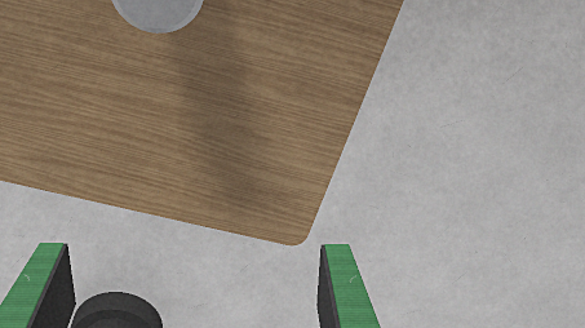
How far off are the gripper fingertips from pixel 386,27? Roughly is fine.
approx. 15 inches
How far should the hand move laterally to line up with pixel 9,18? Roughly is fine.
left 7 inches
